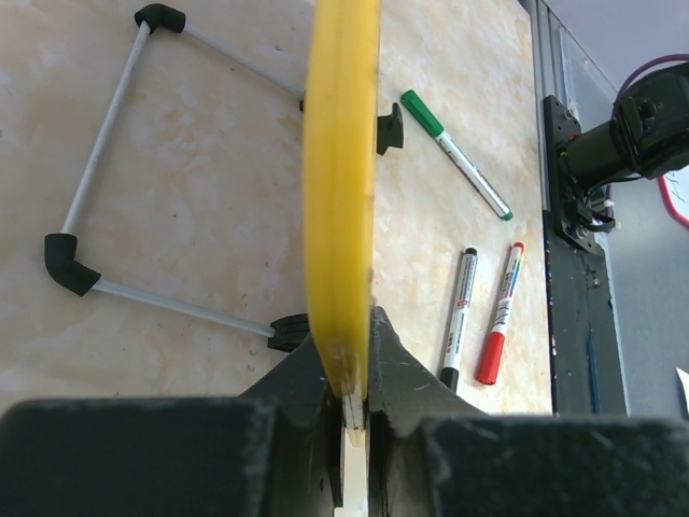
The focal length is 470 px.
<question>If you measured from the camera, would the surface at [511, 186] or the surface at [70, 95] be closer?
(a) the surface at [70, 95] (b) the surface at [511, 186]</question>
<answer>a</answer>
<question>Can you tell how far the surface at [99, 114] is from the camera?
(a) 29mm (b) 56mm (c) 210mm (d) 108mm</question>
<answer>c</answer>
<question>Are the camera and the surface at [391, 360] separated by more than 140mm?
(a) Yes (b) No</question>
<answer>b</answer>
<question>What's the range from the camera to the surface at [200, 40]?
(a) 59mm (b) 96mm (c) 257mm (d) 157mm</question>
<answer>c</answer>
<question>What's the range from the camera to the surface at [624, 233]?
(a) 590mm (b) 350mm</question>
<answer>a</answer>
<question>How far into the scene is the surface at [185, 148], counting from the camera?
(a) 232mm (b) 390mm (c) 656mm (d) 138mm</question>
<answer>a</answer>
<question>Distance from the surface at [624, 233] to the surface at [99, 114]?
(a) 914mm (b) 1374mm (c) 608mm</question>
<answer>c</answer>
